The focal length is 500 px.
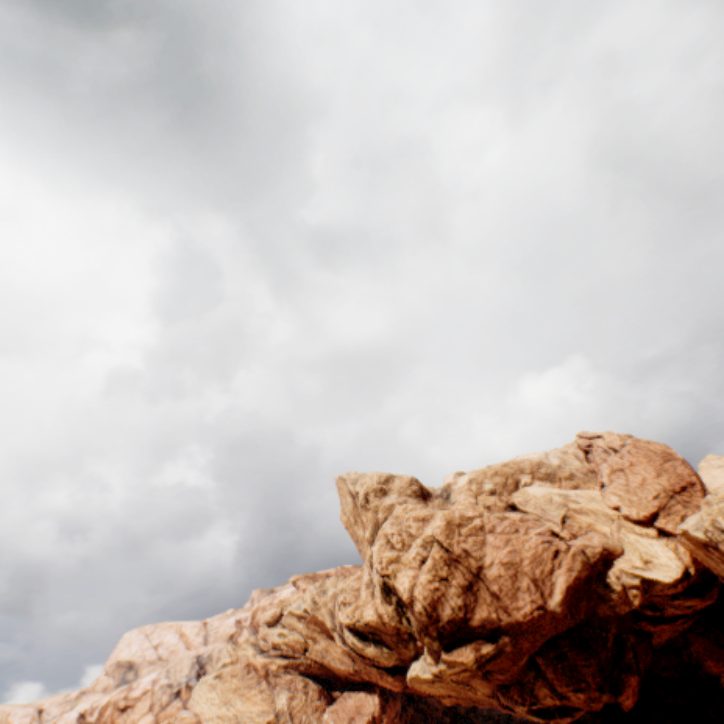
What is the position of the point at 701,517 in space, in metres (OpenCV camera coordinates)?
(32.32, 15.27, 48.23)

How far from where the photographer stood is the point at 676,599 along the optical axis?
54.4 m

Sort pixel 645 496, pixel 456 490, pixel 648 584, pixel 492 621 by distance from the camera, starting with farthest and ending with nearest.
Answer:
1. pixel 456 490
2. pixel 645 496
3. pixel 648 584
4. pixel 492 621

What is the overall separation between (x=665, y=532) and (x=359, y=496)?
35.5 metres

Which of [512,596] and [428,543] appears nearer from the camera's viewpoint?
[512,596]

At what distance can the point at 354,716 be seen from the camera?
74.7m

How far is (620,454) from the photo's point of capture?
6574 cm

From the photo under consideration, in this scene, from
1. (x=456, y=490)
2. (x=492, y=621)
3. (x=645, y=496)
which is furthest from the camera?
(x=456, y=490)

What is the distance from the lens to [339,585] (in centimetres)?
7795

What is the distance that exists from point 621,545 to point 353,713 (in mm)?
49244

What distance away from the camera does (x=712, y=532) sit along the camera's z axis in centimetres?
4483

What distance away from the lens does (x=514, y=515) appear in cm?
5592

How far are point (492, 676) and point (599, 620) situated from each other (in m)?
13.5

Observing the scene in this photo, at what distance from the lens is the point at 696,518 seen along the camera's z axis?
50299mm

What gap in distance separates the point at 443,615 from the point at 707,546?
26.2 m

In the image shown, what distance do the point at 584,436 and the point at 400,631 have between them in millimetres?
38947

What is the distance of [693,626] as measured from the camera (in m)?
62.4

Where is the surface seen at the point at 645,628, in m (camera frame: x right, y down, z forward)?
(31.80, 30.46, 56.28)

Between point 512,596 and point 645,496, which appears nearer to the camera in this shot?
point 512,596

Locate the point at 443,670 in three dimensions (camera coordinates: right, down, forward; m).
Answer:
(8.86, 33.95, 53.46)

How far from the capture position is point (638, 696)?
63211 millimetres

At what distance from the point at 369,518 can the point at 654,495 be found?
3391 cm

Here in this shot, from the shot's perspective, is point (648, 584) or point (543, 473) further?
point (543, 473)
